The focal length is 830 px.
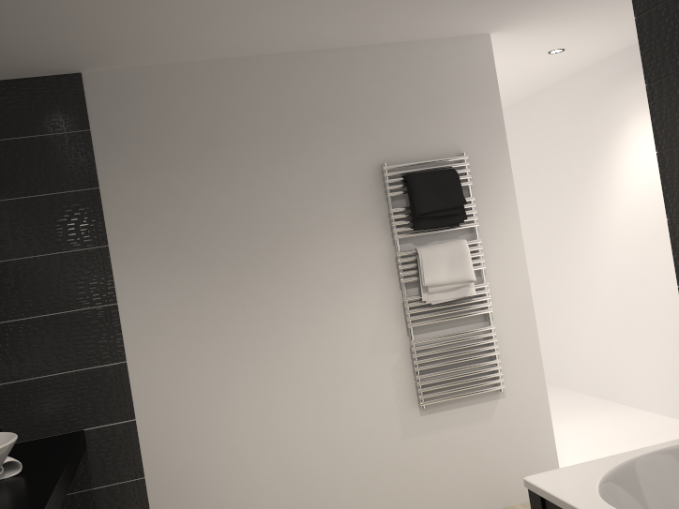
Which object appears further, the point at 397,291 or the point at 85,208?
the point at 397,291

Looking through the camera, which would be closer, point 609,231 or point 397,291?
point 397,291

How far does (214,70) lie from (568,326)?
4044 millimetres

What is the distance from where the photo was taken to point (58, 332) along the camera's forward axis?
3964mm

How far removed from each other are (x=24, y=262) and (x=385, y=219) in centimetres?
176

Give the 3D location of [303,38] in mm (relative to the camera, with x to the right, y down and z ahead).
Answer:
(-174, -1044, 4015)

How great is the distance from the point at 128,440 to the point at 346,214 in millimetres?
1528

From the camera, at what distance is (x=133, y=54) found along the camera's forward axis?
3859mm

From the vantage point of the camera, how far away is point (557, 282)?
697cm

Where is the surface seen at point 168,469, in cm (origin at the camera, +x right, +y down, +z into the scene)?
(-82, 103, 406)

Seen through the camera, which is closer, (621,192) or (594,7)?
(594,7)

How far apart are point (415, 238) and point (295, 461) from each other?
1.29 meters

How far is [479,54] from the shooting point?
14.6 ft

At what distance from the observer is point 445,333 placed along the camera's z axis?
172 inches

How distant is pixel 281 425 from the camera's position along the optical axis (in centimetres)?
417

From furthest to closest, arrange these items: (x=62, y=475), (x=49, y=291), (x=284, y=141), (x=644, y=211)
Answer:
(x=644, y=211) → (x=284, y=141) → (x=49, y=291) → (x=62, y=475)

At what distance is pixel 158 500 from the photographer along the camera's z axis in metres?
4.04

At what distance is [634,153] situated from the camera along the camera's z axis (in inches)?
219

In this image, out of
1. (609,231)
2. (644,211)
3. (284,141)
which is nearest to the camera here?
(284,141)

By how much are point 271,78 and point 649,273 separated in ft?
9.92

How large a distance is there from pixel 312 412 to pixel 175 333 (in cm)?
79

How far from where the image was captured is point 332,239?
426 cm

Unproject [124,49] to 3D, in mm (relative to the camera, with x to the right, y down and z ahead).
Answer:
(-960, -918, 3746)
